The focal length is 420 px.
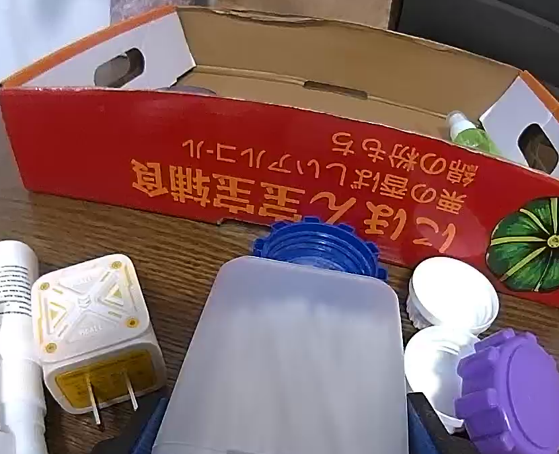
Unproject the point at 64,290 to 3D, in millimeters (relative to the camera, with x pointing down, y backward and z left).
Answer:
(19, -124, 72)

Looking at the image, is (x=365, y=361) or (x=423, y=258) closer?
(x=365, y=361)

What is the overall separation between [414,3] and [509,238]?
0.270 metres

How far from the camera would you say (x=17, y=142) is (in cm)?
19.3

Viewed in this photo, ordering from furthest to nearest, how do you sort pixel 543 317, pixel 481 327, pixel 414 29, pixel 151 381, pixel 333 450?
pixel 414 29 → pixel 543 317 → pixel 481 327 → pixel 151 381 → pixel 333 450

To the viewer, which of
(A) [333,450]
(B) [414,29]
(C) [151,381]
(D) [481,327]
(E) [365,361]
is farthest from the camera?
(B) [414,29]

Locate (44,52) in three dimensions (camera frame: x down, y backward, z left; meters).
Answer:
(-0.302, -0.560, 0.383)

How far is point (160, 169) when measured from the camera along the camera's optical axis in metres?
0.184

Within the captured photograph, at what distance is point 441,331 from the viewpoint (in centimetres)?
14.1

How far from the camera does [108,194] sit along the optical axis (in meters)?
0.203

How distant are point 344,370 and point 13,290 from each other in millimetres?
119

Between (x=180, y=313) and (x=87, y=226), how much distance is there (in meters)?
0.079

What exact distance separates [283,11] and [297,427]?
0.417 metres

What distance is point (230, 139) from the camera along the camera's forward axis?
0.542ft

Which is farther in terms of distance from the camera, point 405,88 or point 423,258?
point 405,88

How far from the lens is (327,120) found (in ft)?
0.490

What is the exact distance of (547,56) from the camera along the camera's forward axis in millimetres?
311

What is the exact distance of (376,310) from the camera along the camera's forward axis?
12.0cm

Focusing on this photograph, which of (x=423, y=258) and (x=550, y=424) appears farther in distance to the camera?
(x=423, y=258)

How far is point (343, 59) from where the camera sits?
343mm

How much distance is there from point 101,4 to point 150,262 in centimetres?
50.5

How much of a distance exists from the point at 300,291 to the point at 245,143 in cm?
7.2

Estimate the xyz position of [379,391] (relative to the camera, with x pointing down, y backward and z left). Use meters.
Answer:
(0.042, -0.098, -0.026)
